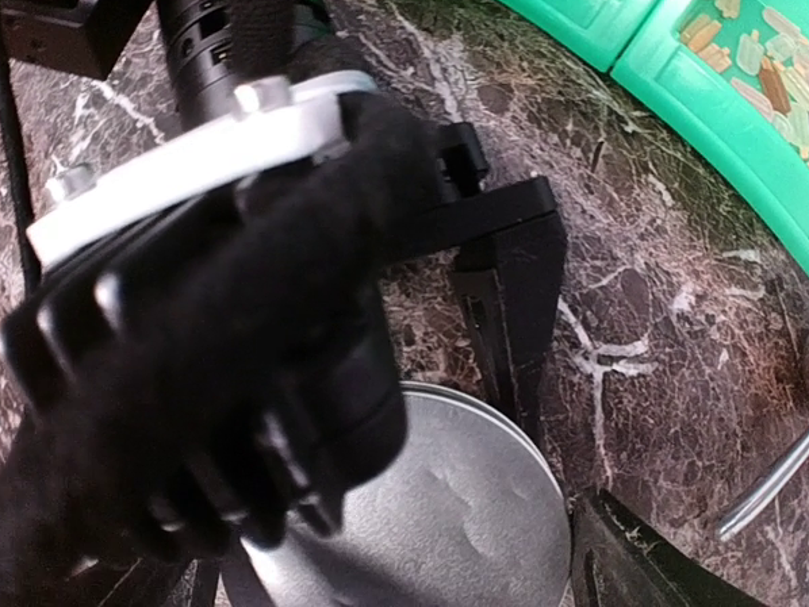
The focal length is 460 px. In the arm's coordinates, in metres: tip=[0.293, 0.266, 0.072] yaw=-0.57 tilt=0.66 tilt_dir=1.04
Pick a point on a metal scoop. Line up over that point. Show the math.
Metal scoop: pixel (760, 495)
Spot straight below the gripper: (393, 518)
Offset right in the image ≈ 0.139 m
Offset up in the image ≈ -0.022 m (as if seen from straight overhead; perspective puts the point's pixel above the landing spot)
Image right, in the arm's axes = (cos(yaw), sin(yaw)) = (cos(-0.57), sin(-0.57)) = (0.842, -0.540)
Image up, in the arm's axes = (-sin(yaw), cos(yaw)) = (0.540, 0.842)
Move = offset right × image right + offset up × image up = 0.139 × (0.842, -0.540) + (-0.022) × (0.540, 0.842) = (0.105, -0.094) m
Goal = tip + move = (0.293, 0.266) + (0.105, -0.094) = (0.398, 0.172) m
Length of the move = √(0.105² + (-0.094)²) = 0.141 m
Lined up before the move (within 0.02 m)? 0.141 ≥ 0.02, so no
